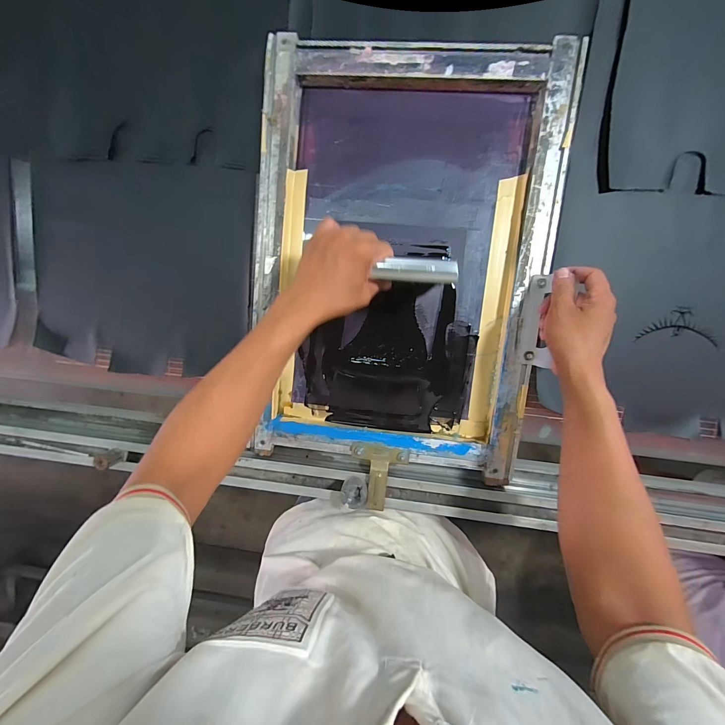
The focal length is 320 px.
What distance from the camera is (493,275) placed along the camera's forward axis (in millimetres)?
456

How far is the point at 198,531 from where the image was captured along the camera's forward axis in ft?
4.420

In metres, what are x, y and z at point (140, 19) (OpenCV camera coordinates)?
(-0.303, -0.469, 0.444)

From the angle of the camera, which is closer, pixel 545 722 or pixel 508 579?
pixel 545 722

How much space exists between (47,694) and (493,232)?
1.829 ft

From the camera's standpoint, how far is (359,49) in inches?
16.44

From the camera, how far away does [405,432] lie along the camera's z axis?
1.561 ft

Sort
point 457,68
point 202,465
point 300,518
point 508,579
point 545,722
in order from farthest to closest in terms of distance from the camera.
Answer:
1. point 508,579
2. point 300,518
3. point 457,68
4. point 202,465
5. point 545,722

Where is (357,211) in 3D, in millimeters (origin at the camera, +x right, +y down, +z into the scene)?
(-7, -218, 466)

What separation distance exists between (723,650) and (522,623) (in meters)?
0.911

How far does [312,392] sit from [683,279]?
0.539m

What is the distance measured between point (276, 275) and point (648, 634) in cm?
52.0

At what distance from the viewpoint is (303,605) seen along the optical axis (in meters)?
0.265

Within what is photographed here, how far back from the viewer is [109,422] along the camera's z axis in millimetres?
557

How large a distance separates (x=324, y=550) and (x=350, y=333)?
0.985ft

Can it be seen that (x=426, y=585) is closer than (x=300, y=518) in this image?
Yes

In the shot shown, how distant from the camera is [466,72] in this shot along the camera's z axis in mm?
405

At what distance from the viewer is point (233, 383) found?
30.7cm

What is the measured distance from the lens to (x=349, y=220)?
471 mm

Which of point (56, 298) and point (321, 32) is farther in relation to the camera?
point (56, 298)

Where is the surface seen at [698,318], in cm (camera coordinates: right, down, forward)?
(45.3, -5.9, 43.7)

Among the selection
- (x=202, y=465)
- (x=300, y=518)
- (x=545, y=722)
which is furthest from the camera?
(x=300, y=518)

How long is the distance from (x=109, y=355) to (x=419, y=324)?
0.507 metres
